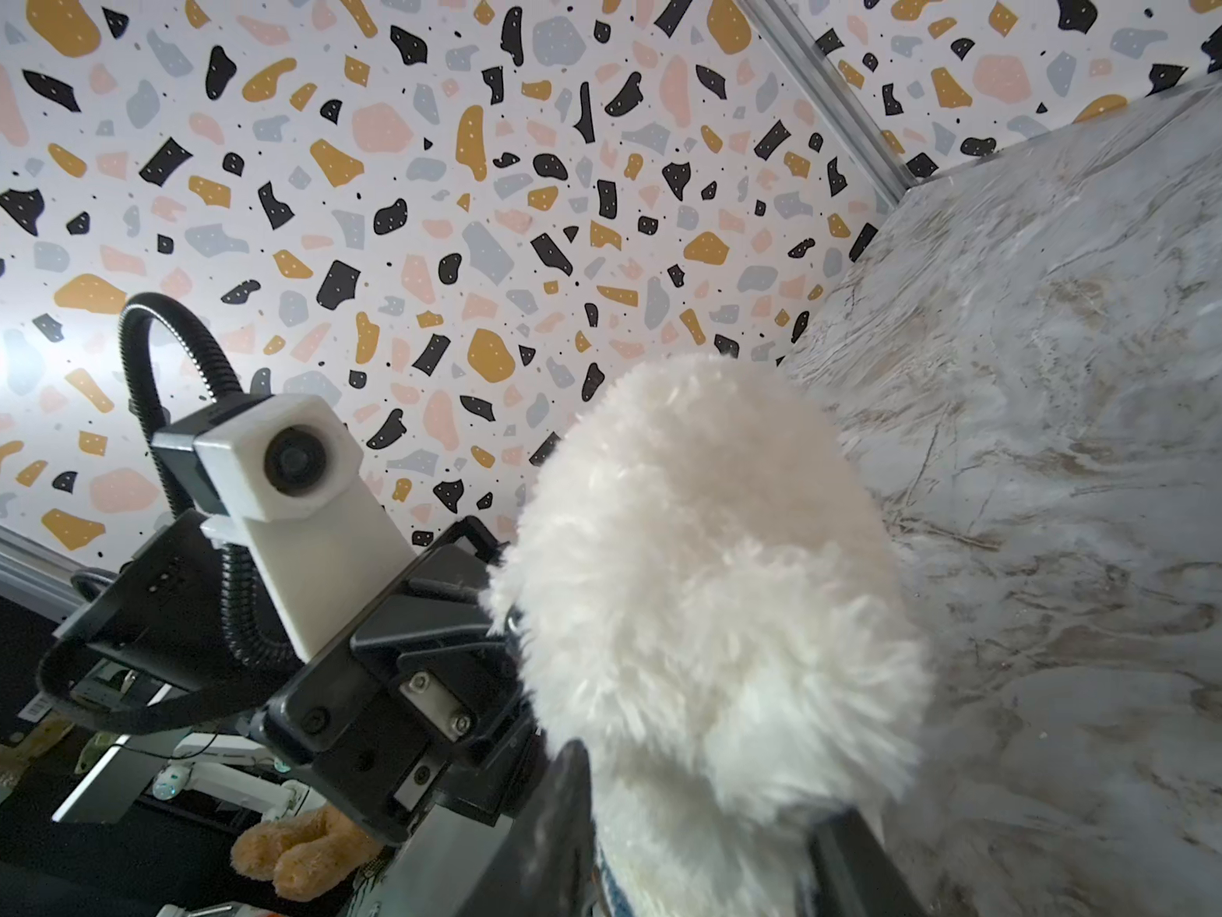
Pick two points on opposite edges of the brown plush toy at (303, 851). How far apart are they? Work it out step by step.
Real span ≈ 11.7 cm
Endpoints: (280, 819), (331, 888)
Span in the image = √((331 − 280)² + (888 − 819)²) = 86 px
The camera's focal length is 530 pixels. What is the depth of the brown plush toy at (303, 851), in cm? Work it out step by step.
Depth = focal length × real span / span in the image = 530 × 11.7 / 86 = 72.1 cm
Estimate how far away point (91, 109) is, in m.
0.559
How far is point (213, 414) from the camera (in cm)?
16.7
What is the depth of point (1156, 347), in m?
0.304
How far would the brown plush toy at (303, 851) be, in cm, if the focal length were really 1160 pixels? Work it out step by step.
Depth = focal length × real span / span in the image = 1160 × 11.7 / 86 = 157.8 cm
